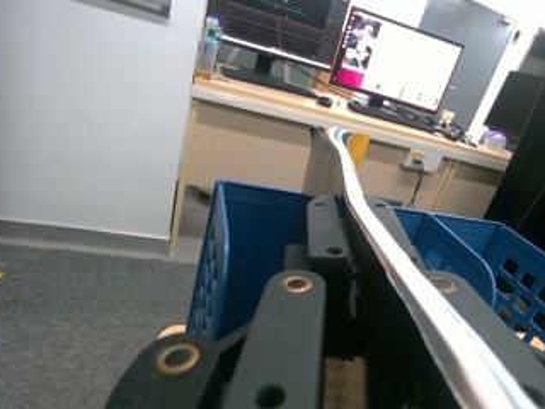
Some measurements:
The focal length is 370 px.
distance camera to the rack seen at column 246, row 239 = 0.26 m
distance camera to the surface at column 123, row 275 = 1.44 m
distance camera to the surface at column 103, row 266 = 1.45 m
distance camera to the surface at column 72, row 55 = 1.23 m
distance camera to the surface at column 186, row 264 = 1.57 m
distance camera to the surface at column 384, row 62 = 1.69 m
